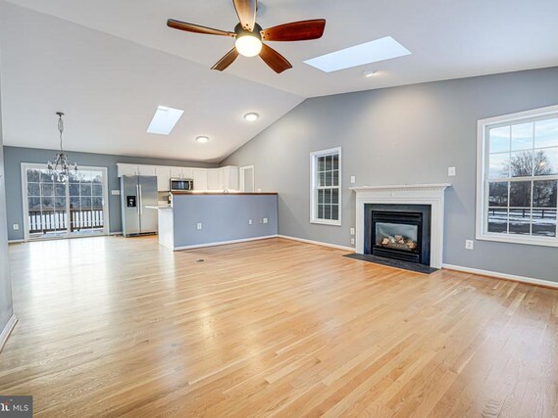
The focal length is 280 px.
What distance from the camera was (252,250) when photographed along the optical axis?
5.54 m

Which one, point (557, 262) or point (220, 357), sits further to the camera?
point (557, 262)

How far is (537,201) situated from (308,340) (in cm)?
342

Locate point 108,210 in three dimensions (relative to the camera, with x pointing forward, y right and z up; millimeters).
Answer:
(7687, -4760, -56)

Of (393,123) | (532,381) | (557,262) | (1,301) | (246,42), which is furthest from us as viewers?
(393,123)

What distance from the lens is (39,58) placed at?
377 centimetres

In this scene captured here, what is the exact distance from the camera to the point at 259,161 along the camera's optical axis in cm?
757

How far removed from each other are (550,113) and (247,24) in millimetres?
3557

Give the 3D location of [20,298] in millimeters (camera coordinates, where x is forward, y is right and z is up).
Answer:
(2971, -2794, -964)

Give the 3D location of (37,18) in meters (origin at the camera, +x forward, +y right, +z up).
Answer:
(3.17, -2.78, 2.20)

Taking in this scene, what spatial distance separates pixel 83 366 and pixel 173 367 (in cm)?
58

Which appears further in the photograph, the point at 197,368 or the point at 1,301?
the point at 1,301

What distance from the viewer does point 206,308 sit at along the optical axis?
2704 millimetres

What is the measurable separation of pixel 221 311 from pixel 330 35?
3197 millimetres

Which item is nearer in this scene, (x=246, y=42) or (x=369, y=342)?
(x=369, y=342)

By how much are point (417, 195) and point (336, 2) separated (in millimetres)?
2915

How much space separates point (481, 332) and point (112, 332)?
118 inches

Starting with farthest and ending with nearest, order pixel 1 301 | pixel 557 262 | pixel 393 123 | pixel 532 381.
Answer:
pixel 393 123 → pixel 557 262 → pixel 1 301 → pixel 532 381

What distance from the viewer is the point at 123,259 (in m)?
4.73

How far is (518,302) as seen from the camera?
112 inches

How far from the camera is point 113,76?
4.45 meters

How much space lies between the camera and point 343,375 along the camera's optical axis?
1709 millimetres

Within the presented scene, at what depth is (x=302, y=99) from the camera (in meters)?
6.20
